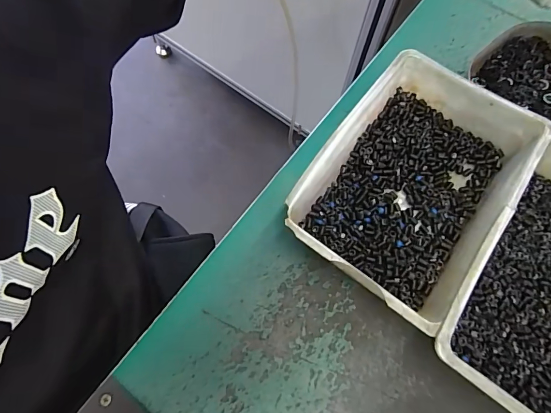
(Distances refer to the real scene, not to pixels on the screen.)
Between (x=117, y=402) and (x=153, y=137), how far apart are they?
3.380 ft

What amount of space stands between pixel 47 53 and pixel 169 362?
0.228 metres

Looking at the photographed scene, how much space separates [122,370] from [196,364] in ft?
0.184

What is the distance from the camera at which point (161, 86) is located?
125.4 cm

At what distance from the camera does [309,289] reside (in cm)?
31.6

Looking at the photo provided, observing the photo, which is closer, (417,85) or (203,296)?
(203,296)

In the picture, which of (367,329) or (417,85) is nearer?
(367,329)

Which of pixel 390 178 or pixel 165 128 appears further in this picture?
pixel 165 128

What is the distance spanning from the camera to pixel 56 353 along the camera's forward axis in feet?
0.989

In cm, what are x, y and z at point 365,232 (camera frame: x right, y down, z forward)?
(7.5, 2.2, 32.3)

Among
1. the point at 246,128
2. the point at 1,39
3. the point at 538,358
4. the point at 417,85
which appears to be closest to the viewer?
the point at 1,39

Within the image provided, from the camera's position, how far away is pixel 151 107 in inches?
48.83

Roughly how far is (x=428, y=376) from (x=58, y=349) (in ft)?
0.942

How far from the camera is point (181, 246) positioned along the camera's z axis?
45.7 centimetres

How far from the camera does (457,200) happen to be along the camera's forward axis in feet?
1.095

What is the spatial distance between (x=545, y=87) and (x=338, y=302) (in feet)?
0.959

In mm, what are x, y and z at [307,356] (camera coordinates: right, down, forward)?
(25, 115, 298)

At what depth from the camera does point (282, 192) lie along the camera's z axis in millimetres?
343

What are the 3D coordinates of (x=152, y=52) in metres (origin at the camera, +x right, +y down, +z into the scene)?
(-0.416, -0.519, 1.267)

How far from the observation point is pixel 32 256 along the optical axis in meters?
0.236

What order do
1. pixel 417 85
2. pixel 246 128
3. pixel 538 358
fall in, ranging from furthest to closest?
pixel 246 128
pixel 417 85
pixel 538 358

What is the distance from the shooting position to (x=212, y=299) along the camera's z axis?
1.025 ft

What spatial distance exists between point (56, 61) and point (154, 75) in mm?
1133
